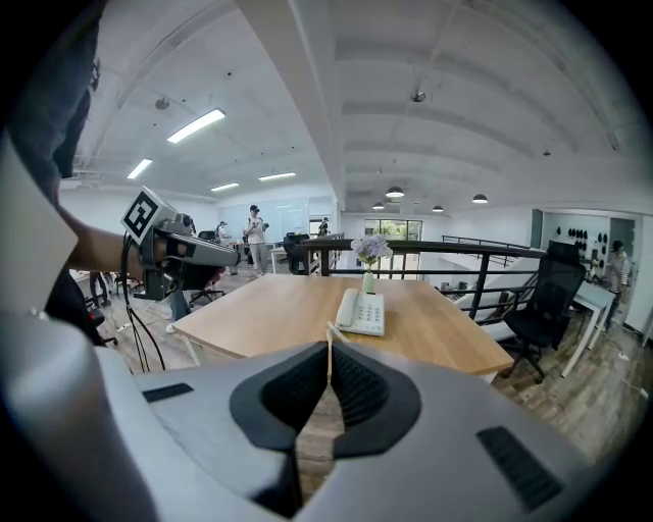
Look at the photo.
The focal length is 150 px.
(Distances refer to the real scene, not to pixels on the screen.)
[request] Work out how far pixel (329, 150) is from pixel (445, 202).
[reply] 6.4m
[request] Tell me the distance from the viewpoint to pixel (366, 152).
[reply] 3.8m
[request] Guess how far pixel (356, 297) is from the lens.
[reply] 0.6m
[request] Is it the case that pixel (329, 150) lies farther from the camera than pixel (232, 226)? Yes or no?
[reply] no
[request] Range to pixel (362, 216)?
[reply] 6.4m
